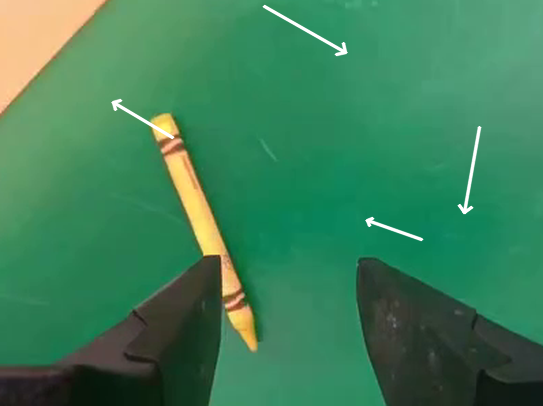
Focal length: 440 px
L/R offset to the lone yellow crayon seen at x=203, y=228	left: 2.7 centimeters
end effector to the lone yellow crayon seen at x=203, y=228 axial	5.0 centimeters
